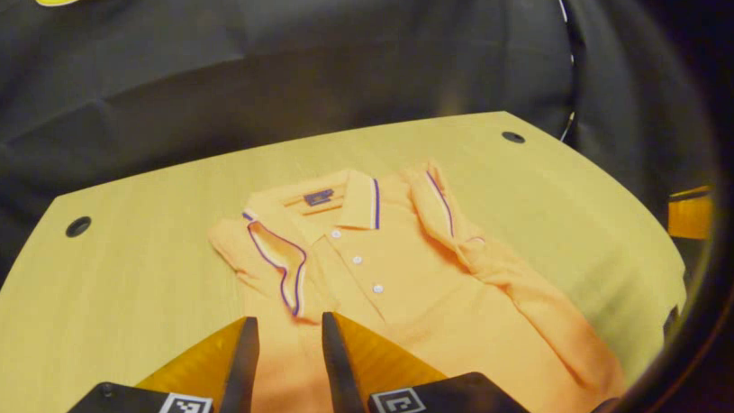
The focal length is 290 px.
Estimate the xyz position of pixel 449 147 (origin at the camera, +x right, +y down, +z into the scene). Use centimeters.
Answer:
(16.5, -12.3, 53.1)

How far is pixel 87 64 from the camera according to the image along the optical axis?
0.951 feet

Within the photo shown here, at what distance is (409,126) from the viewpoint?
2.014 feet

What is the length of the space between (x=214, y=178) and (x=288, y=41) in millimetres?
326

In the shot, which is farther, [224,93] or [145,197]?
[224,93]

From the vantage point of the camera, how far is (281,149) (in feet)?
1.720

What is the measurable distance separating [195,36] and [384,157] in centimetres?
43.2

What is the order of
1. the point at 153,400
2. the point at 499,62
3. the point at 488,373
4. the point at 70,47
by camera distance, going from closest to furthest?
the point at 153,400, the point at 488,373, the point at 70,47, the point at 499,62

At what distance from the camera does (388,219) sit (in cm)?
35.8

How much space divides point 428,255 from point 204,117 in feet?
1.548

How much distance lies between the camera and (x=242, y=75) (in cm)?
44.4

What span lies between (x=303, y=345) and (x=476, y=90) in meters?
0.742

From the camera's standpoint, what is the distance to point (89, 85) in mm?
313

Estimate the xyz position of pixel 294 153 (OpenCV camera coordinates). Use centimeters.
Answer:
(-13.0, -11.1, 51.0)

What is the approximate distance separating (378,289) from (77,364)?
1.115ft

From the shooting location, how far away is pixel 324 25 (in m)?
0.450

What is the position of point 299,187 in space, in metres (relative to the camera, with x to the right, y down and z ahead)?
(-0.094, -0.031, 0.396)

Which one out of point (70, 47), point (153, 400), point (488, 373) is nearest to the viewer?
point (153, 400)

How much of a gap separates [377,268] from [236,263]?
0.147m

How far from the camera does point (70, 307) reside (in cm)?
18.8

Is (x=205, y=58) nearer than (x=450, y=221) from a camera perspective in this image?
No

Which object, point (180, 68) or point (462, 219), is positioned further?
point (180, 68)

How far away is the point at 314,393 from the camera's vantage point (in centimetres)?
17.9
